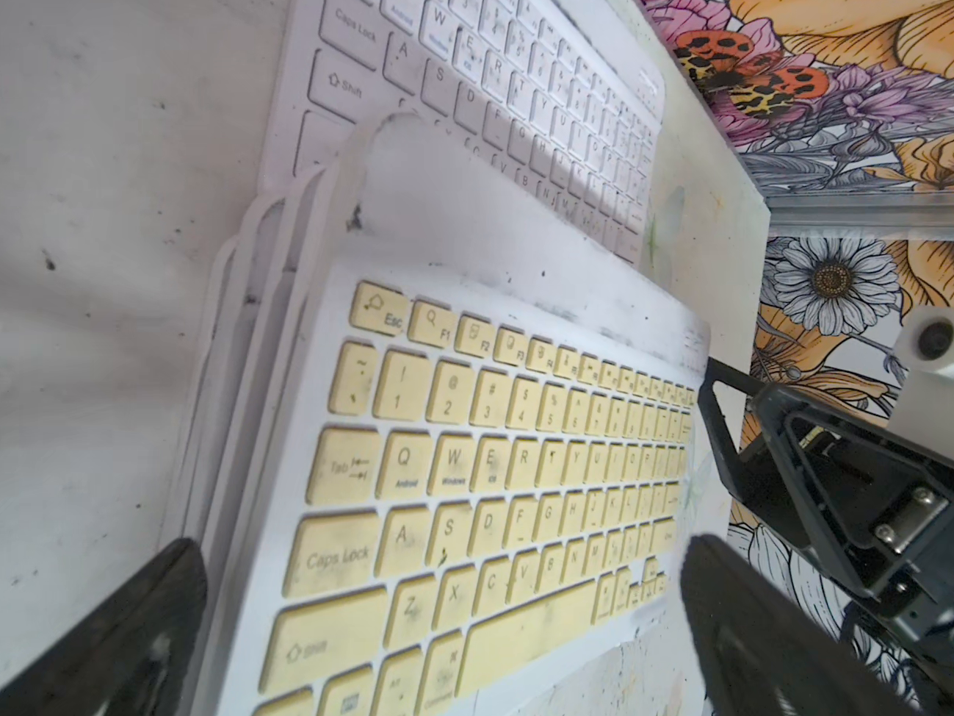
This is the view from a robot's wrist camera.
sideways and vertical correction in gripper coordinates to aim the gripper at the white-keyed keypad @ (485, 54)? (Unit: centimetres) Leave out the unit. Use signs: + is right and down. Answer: (1.3, -7.7)
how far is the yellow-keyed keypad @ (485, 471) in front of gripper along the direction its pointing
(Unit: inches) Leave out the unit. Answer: 1.3
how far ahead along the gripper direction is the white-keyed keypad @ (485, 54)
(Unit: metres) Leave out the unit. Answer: 0.146
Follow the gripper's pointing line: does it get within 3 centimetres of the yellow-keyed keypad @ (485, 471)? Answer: yes
